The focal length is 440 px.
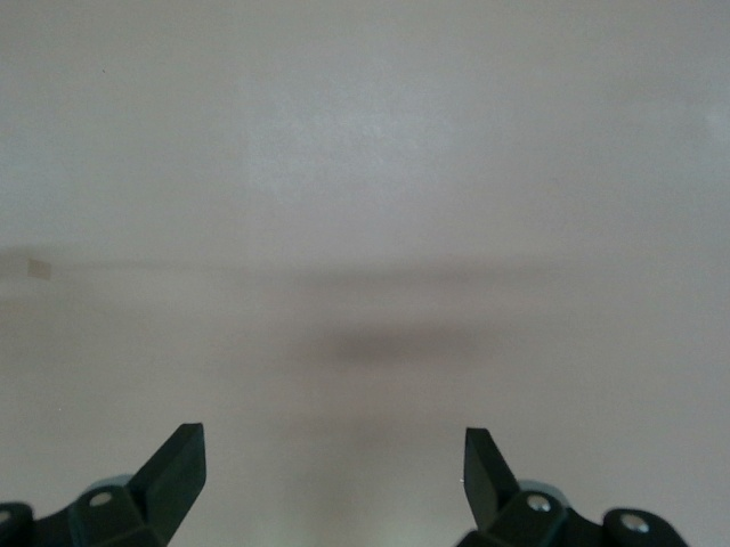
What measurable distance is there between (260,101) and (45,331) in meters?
0.412

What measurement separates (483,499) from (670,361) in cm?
56.8

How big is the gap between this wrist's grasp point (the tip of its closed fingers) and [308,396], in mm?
436

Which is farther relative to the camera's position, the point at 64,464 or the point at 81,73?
the point at 64,464

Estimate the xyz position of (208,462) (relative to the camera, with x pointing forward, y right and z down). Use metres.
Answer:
(0.602, -0.220, 0.257)

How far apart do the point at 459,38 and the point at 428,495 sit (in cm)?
58.4

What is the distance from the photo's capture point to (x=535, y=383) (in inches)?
22.55

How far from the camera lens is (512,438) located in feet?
1.922

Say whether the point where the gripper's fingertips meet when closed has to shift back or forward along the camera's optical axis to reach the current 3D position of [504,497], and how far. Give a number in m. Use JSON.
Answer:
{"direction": "back", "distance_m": 0.051}

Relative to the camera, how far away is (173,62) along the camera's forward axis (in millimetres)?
516

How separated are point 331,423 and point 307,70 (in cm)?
44.5

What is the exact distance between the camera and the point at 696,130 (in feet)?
1.689

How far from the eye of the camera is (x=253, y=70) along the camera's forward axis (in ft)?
1.689

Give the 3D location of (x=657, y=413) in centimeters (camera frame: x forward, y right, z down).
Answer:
(57.5, 38.1, 18.2)

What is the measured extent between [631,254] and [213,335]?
536 mm

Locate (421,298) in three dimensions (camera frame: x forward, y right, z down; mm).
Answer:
(557, 67, 29)

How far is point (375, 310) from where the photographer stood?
22.08 inches

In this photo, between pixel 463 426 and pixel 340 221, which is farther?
pixel 463 426

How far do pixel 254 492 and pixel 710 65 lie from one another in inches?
30.70

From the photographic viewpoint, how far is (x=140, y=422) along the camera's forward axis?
23.41 inches

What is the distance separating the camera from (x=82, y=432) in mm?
600

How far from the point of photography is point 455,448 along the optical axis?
590 mm

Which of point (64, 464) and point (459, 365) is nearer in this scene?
point (459, 365)

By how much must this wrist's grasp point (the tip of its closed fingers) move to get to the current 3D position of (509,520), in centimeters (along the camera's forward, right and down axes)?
(-6.4, 4.3, -0.4)

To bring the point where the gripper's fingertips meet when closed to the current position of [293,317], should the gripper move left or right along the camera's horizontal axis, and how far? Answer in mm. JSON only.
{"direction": "left", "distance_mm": 84}
